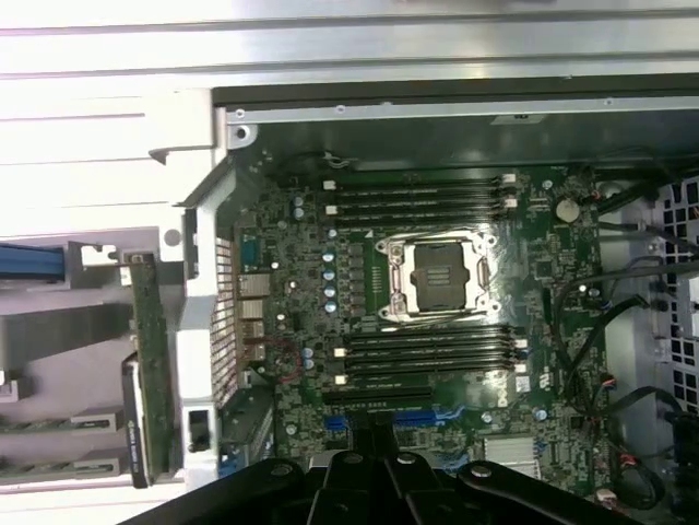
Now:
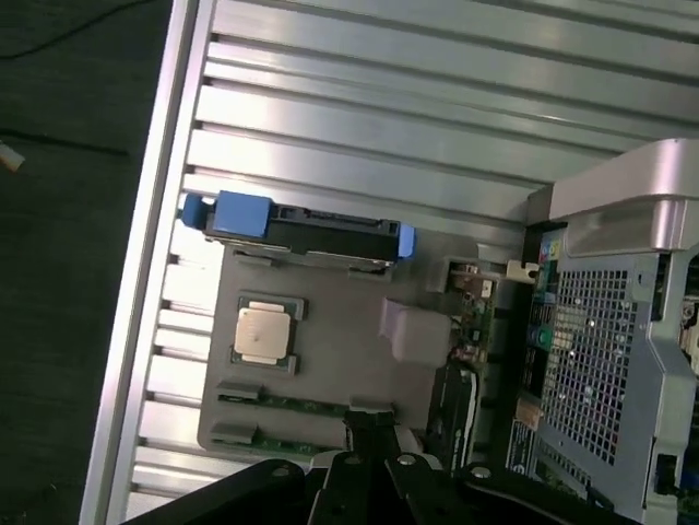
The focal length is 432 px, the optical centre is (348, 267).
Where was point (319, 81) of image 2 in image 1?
out of view
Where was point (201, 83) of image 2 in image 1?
out of view
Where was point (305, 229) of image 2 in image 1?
out of view
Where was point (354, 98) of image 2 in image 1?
[38, 115]
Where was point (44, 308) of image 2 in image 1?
out of view
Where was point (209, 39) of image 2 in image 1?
out of view
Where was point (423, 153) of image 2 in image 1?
[117, 153]
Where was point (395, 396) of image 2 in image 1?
hidden
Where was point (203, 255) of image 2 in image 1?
out of view
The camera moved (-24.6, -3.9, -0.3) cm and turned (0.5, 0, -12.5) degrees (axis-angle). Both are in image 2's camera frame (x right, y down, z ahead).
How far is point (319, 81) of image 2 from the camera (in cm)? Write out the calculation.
In image 1: out of view, so can't triangulate
Depth: about 38.1 cm
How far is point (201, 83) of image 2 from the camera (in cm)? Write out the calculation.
In image 1: out of view, so can't triangulate
Depth: about 37.9 cm
